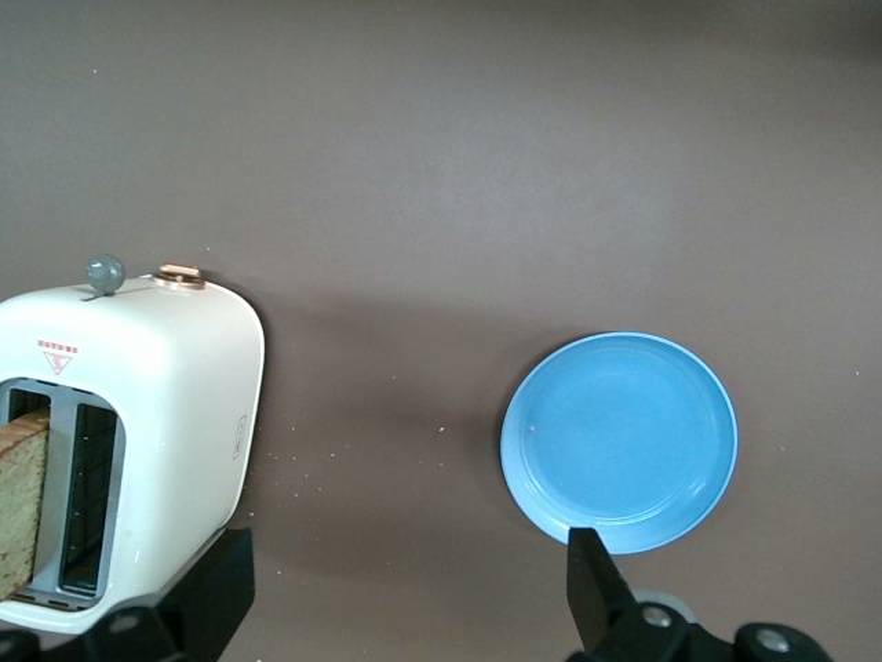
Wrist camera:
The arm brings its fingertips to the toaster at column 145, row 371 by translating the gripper 0.167 meters to the left, 0.028 meters up and 0.151 meters forward.
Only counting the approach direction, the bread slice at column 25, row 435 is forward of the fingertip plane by 0.149 meters.
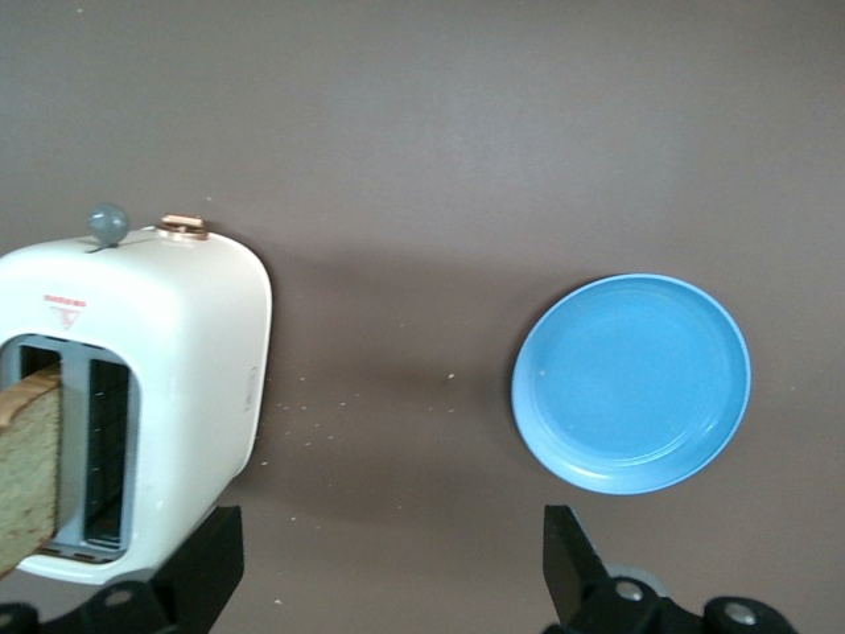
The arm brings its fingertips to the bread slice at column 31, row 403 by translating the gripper 0.213 meters to the left, 0.006 meters up and 0.122 meters forward.
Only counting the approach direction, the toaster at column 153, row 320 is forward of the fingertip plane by 0.130 meters.
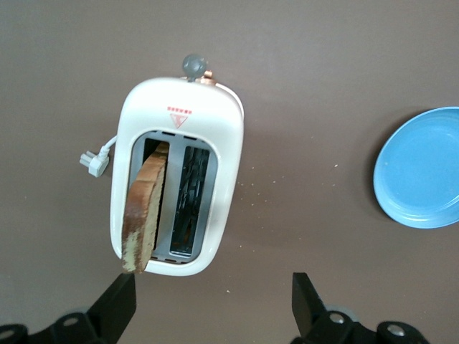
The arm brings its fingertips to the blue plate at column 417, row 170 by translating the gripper 0.311 meters to the right, 0.045 meters up and 0.290 meters forward.
